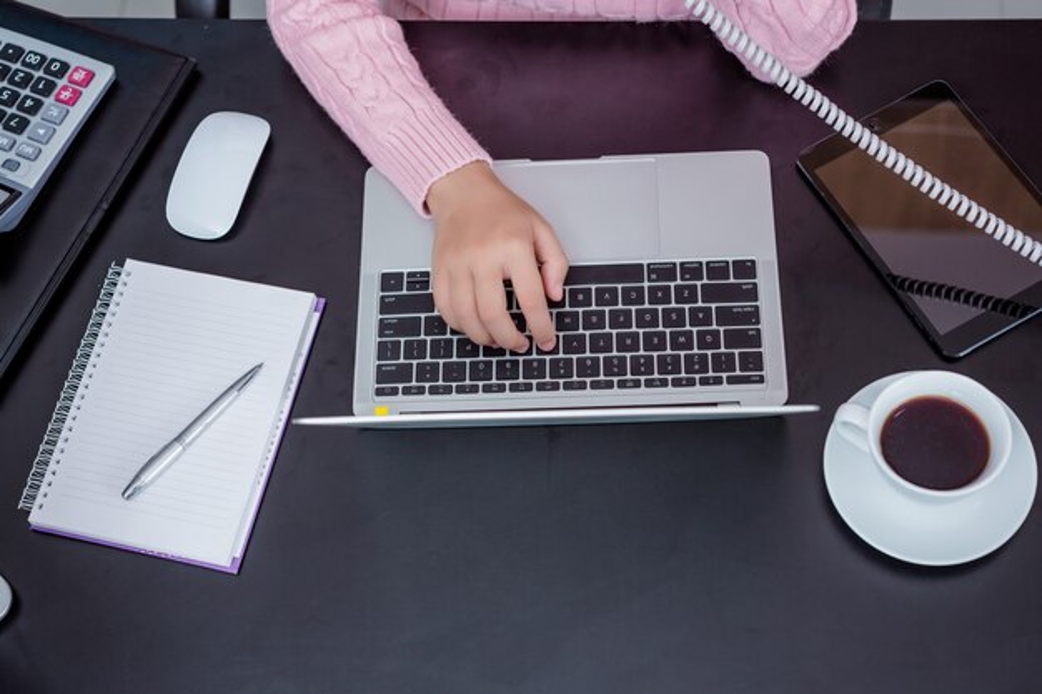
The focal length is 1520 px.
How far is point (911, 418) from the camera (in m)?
0.99
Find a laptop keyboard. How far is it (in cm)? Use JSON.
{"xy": [590, 335], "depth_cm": 107.0}
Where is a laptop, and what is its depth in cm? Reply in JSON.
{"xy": [611, 317], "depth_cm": 107.4}
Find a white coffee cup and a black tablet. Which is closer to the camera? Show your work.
White coffee cup: at (929, 386), depth ~ 99.0 cm
Black tablet: at (929, 232), depth ~ 109.3 cm
Comparison: 99.0 < 109.3
Closer to the camera: white coffee cup
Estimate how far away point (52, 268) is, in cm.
113.0
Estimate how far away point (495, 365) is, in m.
1.07
